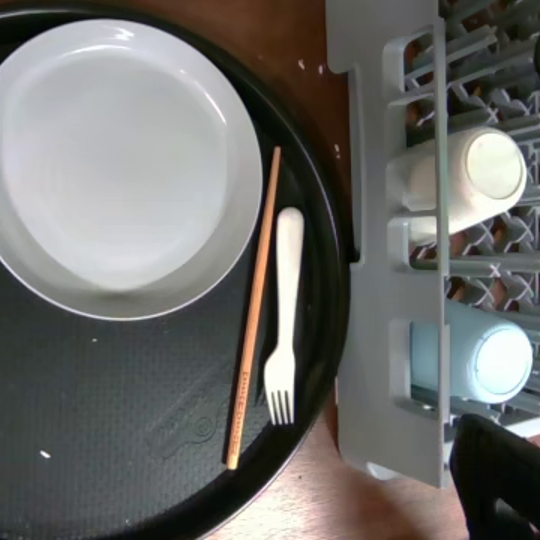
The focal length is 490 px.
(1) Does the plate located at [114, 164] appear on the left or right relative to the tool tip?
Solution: Left, judging by the image.
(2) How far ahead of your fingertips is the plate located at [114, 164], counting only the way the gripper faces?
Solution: 24.7 centimetres forward.
